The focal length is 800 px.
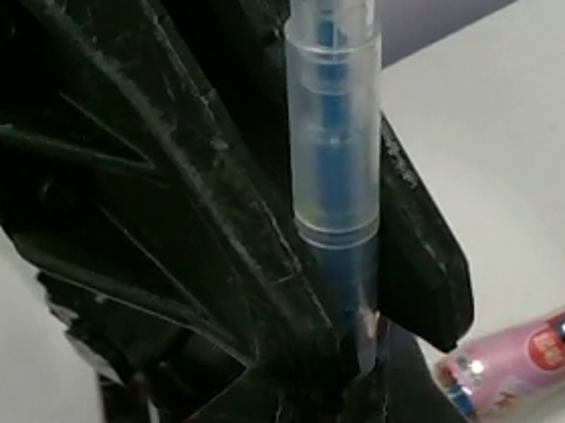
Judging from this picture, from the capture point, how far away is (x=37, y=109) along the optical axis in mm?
132

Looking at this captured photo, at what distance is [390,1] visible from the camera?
0.738m

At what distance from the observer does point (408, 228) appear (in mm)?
95

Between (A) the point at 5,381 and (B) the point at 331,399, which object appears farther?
(A) the point at 5,381

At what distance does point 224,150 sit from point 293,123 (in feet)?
0.038

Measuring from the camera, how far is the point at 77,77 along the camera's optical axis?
121 mm

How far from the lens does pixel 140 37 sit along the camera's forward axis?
9.9 cm

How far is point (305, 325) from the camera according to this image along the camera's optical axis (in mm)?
91

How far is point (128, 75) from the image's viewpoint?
9.8 centimetres

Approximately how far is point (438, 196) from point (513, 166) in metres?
0.059

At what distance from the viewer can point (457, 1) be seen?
0.753m

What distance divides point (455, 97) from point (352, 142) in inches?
23.20

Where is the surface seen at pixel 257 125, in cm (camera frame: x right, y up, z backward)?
(-0.3, 1.2, -11.6)

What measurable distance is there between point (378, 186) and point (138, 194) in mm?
41

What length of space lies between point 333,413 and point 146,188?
0.041 meters

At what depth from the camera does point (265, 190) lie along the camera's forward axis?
0.095 metres

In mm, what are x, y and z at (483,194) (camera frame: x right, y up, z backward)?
(146, 13, -565)

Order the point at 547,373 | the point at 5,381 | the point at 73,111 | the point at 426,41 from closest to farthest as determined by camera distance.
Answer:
the point at 73,111
the point at 547,373
the point at 5,381
the point at 426,41

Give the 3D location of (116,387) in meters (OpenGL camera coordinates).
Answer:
(-0.119, -0.128, -0.589)

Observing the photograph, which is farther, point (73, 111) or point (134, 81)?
point (73, 111)

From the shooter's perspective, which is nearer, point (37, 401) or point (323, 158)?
point (323, 158)

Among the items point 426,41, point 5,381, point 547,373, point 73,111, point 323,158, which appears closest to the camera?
point 323,158

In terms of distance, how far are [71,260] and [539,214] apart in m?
0.450
